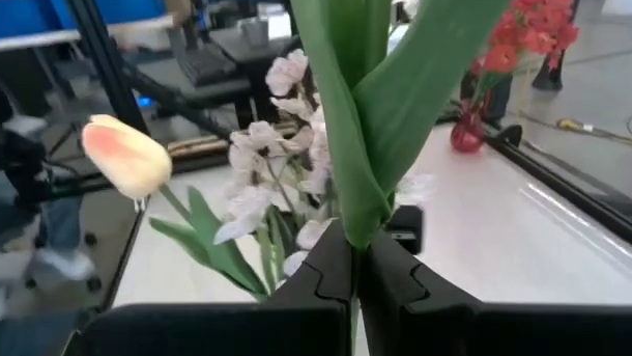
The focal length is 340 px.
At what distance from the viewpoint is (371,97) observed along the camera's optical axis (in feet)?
0.250

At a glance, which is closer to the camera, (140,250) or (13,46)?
(140,250)

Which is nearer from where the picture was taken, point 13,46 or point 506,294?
point 506,294

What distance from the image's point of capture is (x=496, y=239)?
0.497 meters

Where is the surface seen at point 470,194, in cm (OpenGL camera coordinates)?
(27.8, -3.0, -59.2)

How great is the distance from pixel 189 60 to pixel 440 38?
1.431 metres

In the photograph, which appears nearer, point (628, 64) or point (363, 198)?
point (363, 198)

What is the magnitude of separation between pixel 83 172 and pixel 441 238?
75.7cm

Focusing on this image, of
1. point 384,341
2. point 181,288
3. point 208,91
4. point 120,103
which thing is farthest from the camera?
point 208,91

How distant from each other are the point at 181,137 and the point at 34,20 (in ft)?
5.786

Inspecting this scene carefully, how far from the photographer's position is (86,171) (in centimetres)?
75.1

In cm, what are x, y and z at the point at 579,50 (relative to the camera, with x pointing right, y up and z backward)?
(312.0, 150.9, -384.5)

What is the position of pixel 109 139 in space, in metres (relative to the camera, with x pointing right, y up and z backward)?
(-0.108, 0.020, -0.175)

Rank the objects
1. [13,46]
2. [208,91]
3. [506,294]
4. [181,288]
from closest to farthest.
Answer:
1. [506,294]
2. [181,288]
3. [208,91]
4. [13,46]

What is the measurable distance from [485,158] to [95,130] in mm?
690

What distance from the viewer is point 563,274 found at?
1.420ft

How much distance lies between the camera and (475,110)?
0.674m

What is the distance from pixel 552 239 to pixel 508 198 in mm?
103

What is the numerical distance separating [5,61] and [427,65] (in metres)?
3.277

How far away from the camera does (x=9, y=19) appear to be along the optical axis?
182.0 centimetres

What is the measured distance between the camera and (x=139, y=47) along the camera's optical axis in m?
2.418

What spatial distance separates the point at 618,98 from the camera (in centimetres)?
310.9

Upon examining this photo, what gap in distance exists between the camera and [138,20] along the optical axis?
1976mm
